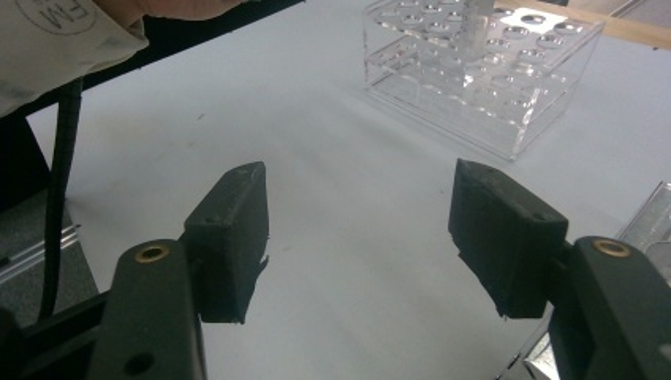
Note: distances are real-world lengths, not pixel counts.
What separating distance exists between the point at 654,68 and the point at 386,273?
31.8 centimetres

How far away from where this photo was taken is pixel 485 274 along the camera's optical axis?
90mm

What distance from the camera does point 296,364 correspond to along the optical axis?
6.91 inches

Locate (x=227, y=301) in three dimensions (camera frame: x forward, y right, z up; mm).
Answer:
(78, -24, -25)

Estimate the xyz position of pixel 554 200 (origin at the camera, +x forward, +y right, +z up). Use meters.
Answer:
(0.225, 0.146, -0.006)

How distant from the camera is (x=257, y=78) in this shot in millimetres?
365

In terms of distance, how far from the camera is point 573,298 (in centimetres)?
6.8

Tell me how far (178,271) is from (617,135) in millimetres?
317

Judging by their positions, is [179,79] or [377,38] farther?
[179,79]

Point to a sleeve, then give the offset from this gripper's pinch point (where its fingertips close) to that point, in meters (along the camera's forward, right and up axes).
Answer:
(56,35), offset (0.054, -0.145, 0.084)

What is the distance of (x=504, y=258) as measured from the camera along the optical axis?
0.082m

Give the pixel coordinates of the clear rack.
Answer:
[483, 59]

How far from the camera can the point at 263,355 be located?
18.0 cm

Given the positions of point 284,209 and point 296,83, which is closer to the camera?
point 284,209

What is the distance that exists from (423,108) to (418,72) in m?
0.032

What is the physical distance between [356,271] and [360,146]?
0.111m

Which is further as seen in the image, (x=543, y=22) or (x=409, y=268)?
(x=543, y=22)

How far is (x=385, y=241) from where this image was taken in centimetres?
21.8

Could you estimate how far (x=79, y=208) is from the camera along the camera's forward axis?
26.6 cm
